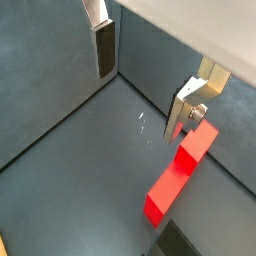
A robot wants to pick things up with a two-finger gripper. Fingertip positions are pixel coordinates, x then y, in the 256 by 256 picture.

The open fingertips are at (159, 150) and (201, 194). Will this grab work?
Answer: Yes

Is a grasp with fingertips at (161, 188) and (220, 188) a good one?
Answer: No

